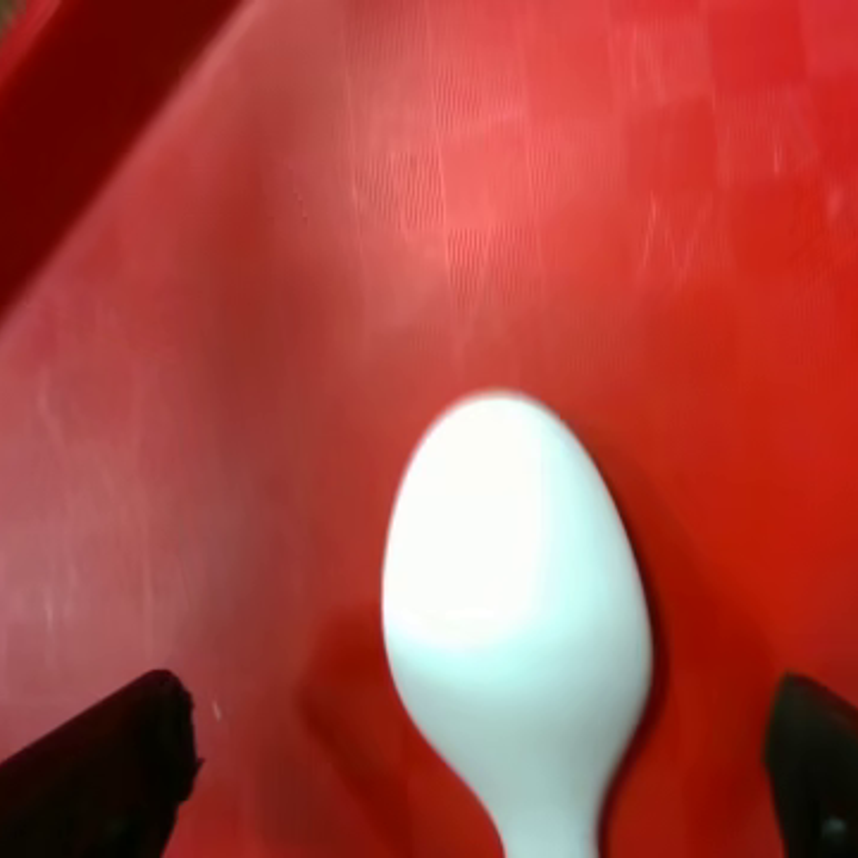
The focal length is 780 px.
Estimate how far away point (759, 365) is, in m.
0.10
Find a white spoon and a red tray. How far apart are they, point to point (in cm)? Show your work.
White spoon: at (518, 642), depth: about 9.8 cm
Red tray: at (830, 234), depth: about 10.2 cm
Offset across the image: about 6.7 cm
Depth offset = 10.2 - 9.8 = 0.4 cm
Straight-line distance = sqrt(offset across the image^2 + depth offset^2) = sqrt(6.7^2 + 0.4^2) = 6.7 cm
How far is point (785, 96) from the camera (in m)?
0.10
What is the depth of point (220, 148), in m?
0.12
